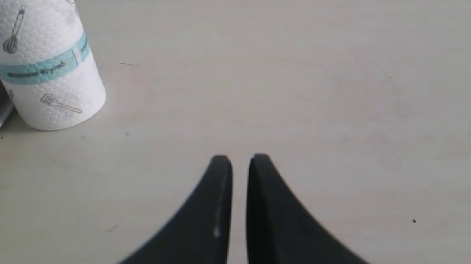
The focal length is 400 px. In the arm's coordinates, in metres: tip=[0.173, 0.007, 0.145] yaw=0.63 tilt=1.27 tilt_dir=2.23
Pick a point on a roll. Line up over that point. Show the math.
Roll: at (36, 44)
Spot straight below the gripper: below the image
Error right in the image ≈ -0.172 m
Error up in the image ≈ 0.201 m
Image right, in the arm's axes = (cos(yaw), sin(yaw)) = (cos(0.63), sin(0.63)) = (0.808, 0.589)
Image up, in the arm's axes = (-sin(yaw), cos(yaw)) = (-0.589, 0.808)
Move = error right × image right + error up × image up = -0.172 × (0.808, 0.589) + 0.201 × (-0.589, 0.808) = (-0.257, 0.061) m
Goal = tip + move = (0.173, 0.007) + (-0.257, 0.061) = (-0.084, 0.068) m
Length of the move = √((-0.257)² + 0.061²) = 0.264 m
Lined up already (within 0.02 m)? 0.264 ≥ 0.02, so no
